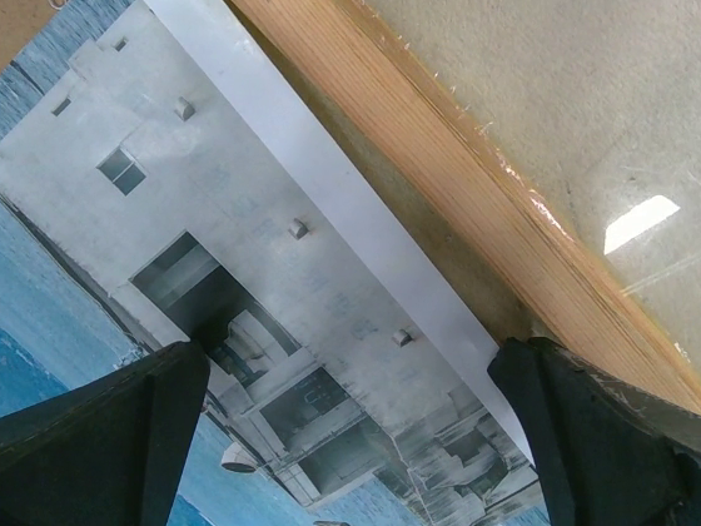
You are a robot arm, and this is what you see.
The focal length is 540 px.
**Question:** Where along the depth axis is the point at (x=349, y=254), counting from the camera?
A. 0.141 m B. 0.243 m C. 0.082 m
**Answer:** A

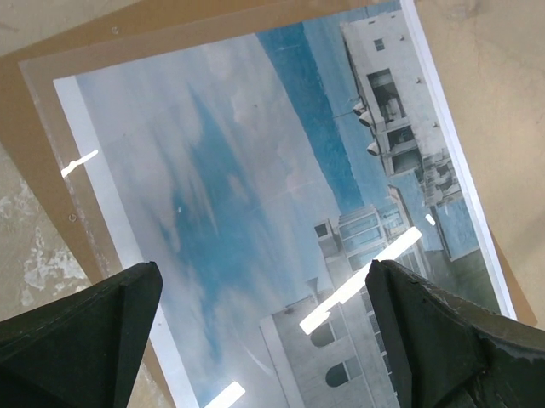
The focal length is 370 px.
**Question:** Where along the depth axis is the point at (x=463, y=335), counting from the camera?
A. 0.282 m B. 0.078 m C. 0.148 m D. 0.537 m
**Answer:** B

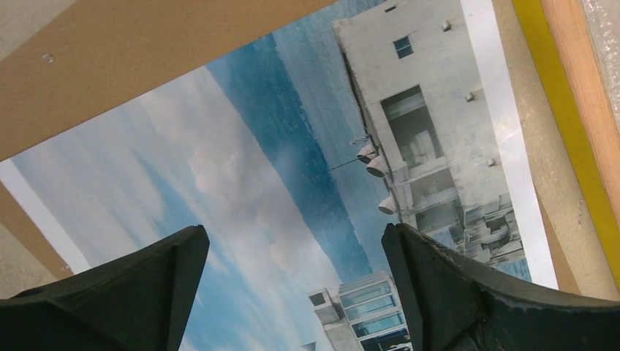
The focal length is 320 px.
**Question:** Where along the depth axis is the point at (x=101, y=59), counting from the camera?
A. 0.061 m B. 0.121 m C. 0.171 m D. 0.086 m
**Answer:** C

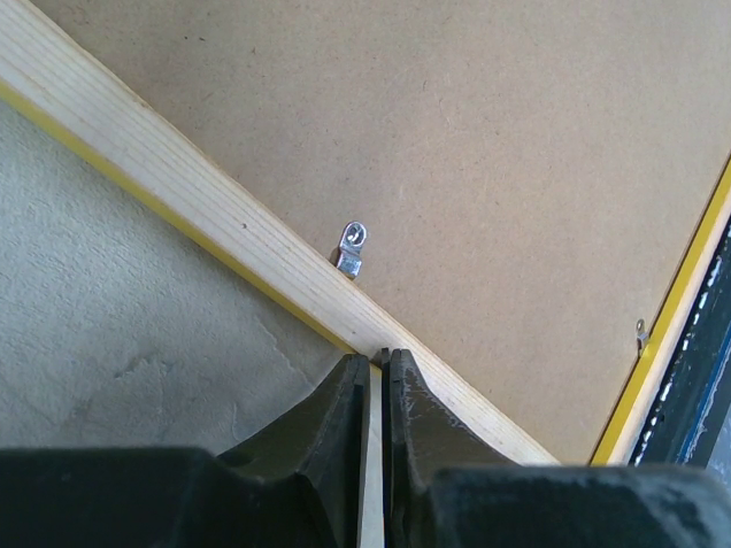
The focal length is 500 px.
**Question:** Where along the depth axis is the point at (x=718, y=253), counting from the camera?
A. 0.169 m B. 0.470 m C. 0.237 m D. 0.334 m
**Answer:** D

